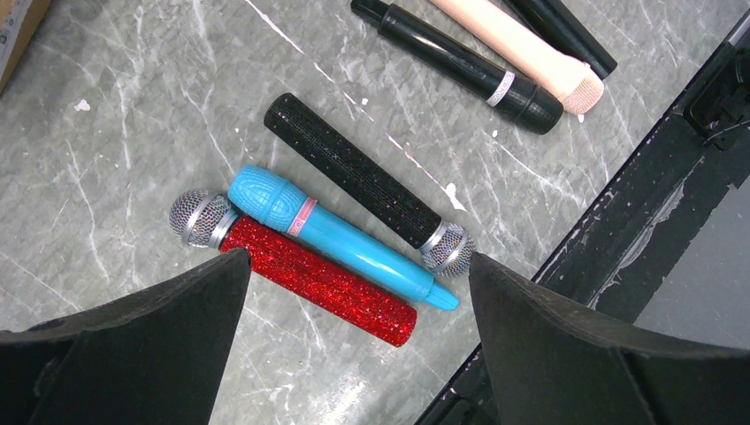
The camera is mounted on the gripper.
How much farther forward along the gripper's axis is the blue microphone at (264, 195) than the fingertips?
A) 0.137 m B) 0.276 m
A
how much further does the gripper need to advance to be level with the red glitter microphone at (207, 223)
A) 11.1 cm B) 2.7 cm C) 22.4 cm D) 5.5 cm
A
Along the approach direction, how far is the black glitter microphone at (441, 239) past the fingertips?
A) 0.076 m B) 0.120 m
B
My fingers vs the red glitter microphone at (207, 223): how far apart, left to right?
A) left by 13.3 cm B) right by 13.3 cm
A
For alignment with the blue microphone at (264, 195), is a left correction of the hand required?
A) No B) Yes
B
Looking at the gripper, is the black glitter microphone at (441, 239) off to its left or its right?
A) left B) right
B
